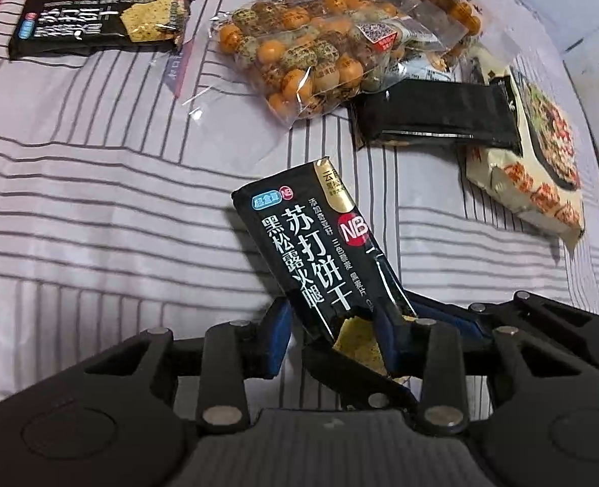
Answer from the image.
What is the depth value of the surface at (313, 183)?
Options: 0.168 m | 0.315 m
0.168 m

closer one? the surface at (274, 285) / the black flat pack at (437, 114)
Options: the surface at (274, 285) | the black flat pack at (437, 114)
the surface at (274, 285)

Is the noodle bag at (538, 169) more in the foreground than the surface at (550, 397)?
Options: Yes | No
No

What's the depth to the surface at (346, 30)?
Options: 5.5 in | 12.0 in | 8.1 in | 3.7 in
8.1 in

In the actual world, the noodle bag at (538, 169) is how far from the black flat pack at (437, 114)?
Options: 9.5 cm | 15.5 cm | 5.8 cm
9.5 cm

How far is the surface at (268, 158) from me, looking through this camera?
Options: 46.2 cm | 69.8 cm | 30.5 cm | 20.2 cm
20.2 cm

